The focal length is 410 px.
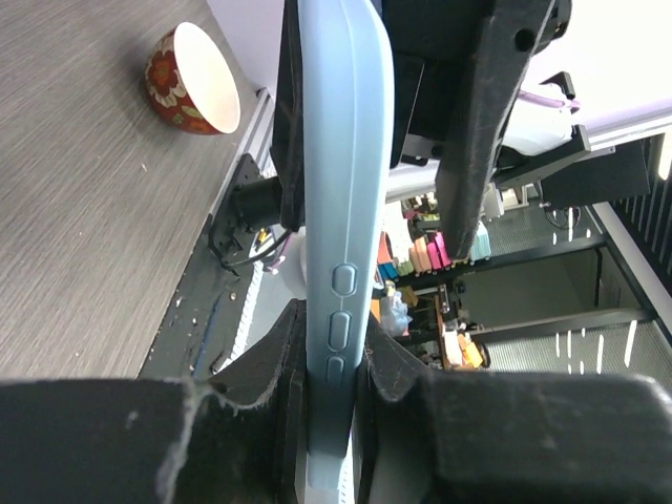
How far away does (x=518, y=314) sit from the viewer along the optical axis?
4804 mm

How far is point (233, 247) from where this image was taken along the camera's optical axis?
517mm

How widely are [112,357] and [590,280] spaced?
216.90 inches

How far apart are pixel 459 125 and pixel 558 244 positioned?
18.194 feet

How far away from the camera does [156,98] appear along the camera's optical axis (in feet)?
1.357

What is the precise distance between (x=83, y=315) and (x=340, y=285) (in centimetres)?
30.1

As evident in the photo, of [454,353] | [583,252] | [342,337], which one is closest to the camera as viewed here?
[342,337]

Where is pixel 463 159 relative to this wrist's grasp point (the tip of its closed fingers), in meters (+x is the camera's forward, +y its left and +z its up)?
(-0.017, -0.044, 0.049)

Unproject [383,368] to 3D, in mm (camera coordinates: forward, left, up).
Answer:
(83, -9, -23)

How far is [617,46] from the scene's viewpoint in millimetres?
675

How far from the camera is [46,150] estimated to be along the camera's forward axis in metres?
0.309

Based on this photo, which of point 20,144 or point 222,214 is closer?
point 20,144

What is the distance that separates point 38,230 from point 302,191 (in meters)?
0.257

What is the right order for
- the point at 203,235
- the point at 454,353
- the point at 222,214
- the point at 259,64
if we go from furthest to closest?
the point at 454,353 → the point at 259,64 → the point at 222,214 → the point at 203,235

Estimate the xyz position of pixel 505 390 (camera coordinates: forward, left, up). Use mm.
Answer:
(34, -14, -11)

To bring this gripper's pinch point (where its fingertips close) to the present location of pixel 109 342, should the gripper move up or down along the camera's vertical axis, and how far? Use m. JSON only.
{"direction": "down", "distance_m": 0.052}

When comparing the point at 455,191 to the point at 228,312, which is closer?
the point at 455,191

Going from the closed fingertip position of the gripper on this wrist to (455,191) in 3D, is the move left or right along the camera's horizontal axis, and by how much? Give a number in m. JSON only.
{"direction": "right", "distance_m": 0.042}

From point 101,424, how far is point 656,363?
516.9cm

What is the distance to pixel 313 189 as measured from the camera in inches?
2.68

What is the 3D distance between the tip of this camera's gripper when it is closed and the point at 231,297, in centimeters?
37.2

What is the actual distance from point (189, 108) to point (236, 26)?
341 millimetres

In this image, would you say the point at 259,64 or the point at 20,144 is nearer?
the point at 20,144

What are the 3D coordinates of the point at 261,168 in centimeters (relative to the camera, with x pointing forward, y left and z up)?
(67.7, 12.3, 14.1)

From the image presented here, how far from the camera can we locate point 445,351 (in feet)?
9.844

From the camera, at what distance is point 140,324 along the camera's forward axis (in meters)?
0.359

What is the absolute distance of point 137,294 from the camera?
1.190 feet
